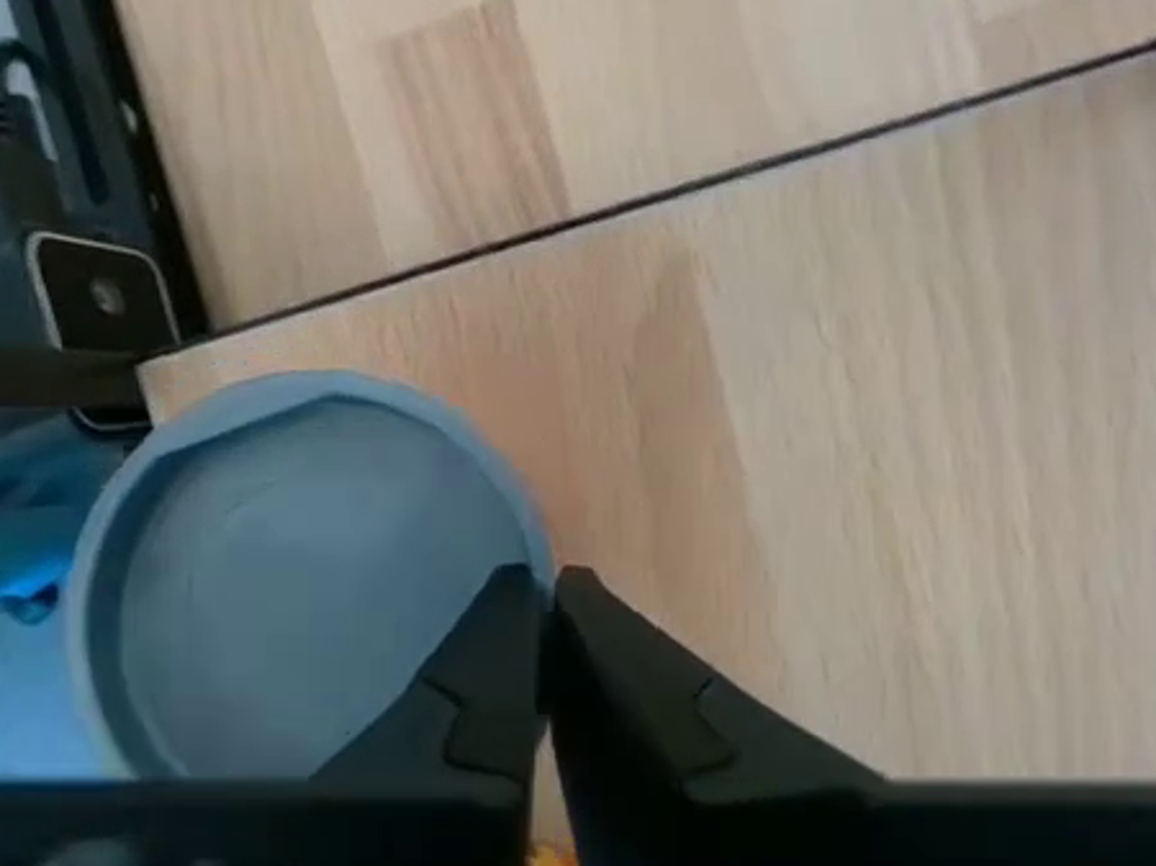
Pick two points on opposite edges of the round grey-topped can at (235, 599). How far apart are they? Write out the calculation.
Actual size ≈ 6.7 cm
Opposite edges: (85, 719), (463, 418)
Apparent size = sqrt((463 - 85)^2 + (719 - 418)^2) = 483 px
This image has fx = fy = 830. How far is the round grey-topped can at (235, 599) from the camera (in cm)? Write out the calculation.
Distance = focal length * actual size / apparent size = 830 * 6.7 / 483 = 11.5 cm
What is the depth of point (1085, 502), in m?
0.145
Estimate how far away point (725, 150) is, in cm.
19.0
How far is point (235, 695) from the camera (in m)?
0.116
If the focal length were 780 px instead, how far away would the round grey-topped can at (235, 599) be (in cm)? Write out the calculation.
Distance = focal length * actual size / apparent size = 780 * 6.7 / 483 = 10.8 cm
